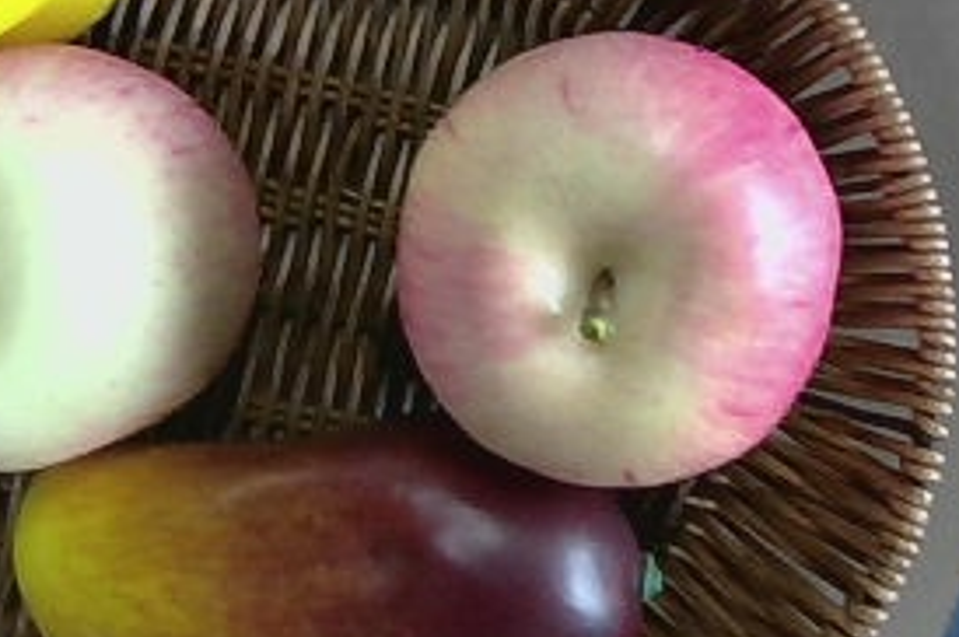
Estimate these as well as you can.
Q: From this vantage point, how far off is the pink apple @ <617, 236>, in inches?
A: 10.7 inches.
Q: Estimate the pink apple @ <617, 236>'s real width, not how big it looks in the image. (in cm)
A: 7.6 centimeters.
